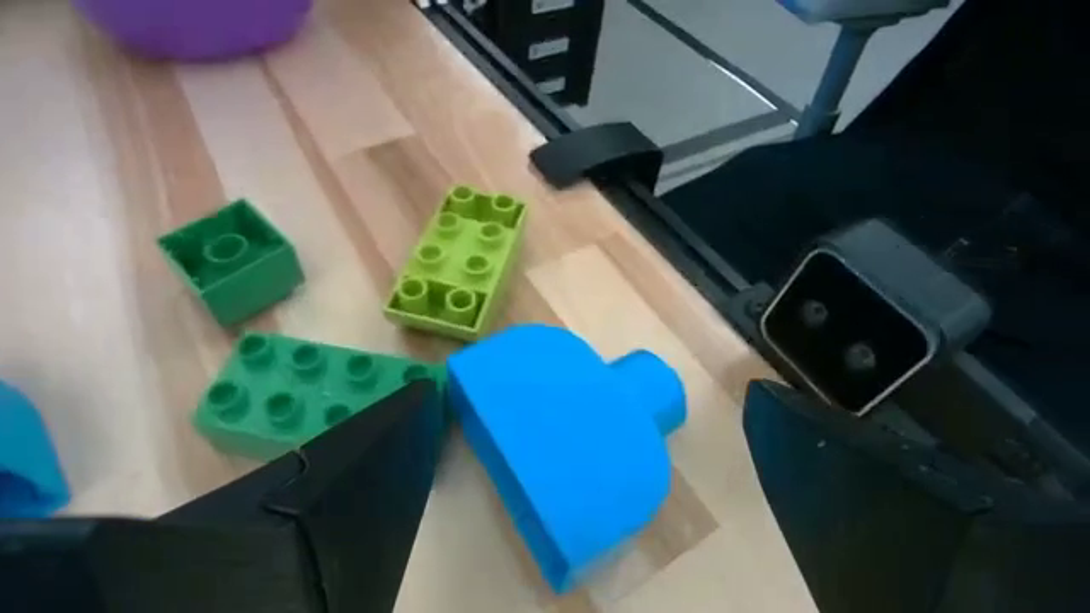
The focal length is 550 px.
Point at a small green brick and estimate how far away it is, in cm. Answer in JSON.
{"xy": [232, 257], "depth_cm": 18.0}
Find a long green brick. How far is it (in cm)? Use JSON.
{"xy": [293, 383], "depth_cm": 15.6}
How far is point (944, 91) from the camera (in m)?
0.568
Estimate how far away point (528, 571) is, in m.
0.149
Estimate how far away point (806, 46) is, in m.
2.153
